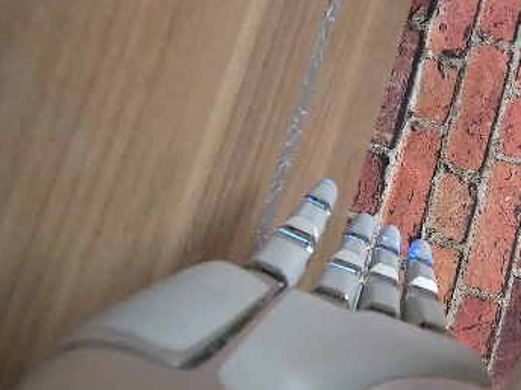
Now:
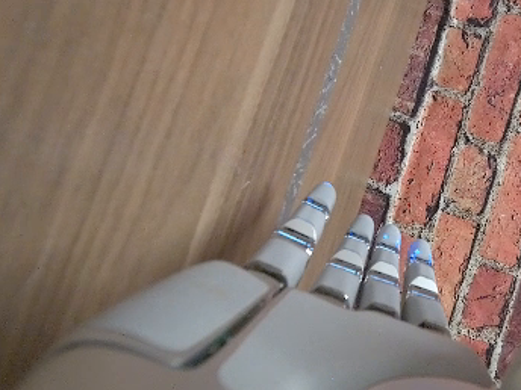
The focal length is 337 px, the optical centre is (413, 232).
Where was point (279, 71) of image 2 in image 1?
[232, 138]
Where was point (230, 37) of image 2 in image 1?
[169, 119]
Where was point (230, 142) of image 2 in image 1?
[177, 219]
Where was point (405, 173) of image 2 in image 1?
[385, 204]
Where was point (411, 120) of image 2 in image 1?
[390, 151]
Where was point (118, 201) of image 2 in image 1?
[36, 313]
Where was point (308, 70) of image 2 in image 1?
[267, 128]
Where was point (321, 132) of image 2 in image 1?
[289, 182]
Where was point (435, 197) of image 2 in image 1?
[417, 227]
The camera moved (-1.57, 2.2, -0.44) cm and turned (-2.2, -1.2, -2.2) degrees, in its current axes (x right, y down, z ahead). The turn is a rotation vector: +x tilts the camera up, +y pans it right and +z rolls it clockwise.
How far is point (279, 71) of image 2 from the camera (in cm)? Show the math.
Match in image 1: (232, 138)
Lens distortion: small, but non-square pixels can throw off triangulation
Depth by eye: about 16.8 cm
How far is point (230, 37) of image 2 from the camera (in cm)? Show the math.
Match in image 1: (169, 119)
Lens distortion: small, but non-square pixels can throw off triangulation
Depth by eye: about 12.8 cm
